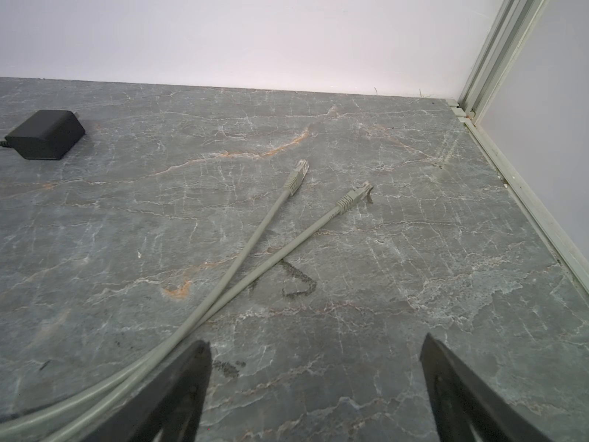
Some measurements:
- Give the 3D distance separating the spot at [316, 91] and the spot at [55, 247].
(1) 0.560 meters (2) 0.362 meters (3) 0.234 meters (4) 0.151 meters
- 2
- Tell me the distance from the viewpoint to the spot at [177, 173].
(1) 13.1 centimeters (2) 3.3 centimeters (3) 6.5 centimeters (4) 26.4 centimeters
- 4
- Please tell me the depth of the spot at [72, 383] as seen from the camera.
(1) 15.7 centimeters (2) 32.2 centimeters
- 1
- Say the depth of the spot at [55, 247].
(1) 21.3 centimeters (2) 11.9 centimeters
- 1
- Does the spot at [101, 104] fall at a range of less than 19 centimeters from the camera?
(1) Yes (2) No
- 2
